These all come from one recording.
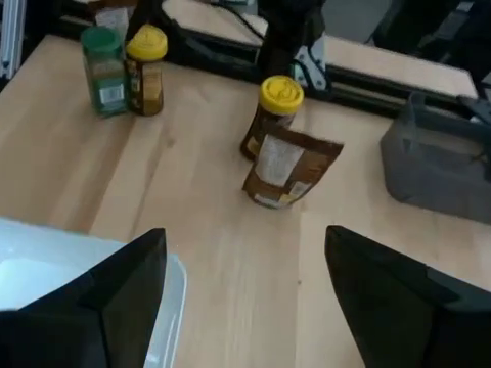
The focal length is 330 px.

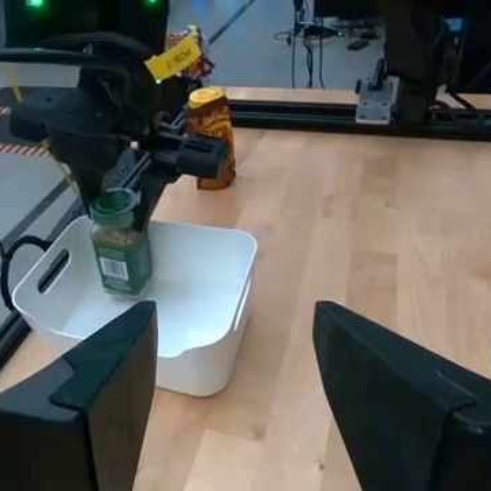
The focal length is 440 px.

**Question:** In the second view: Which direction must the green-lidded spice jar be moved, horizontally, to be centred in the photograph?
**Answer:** right

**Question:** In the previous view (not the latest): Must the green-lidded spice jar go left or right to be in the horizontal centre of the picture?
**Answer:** right

